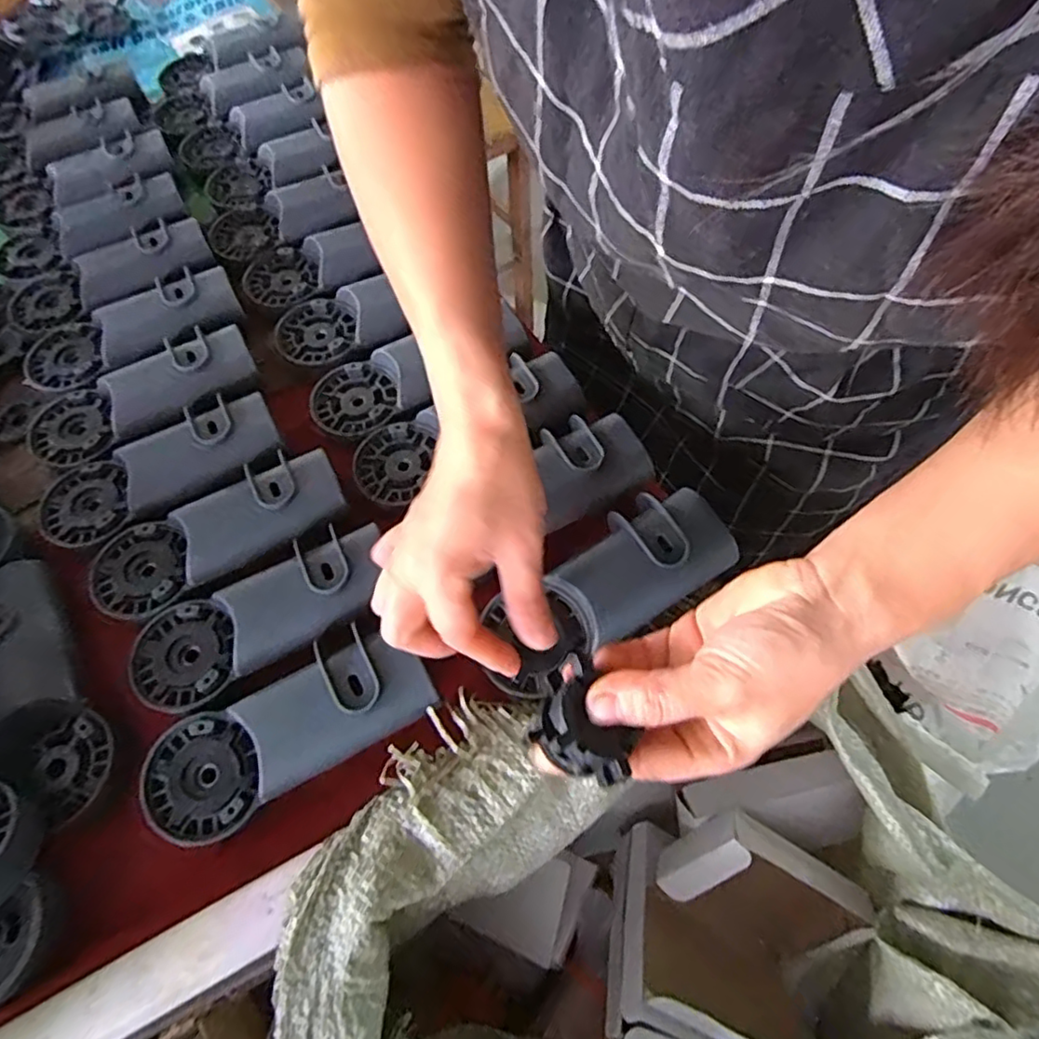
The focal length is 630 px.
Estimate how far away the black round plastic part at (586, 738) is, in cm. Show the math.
Endpoints: (597, 671), (550, 763)
Physical size ≈ 4.2 cm
Size in pixels = sqrt((597 - 550)^2 + (763 - 671)^2) = 103 px
Depth = focal length * physical size / size in pixels = 630 * 4.2 / 103 = 25.7 cm
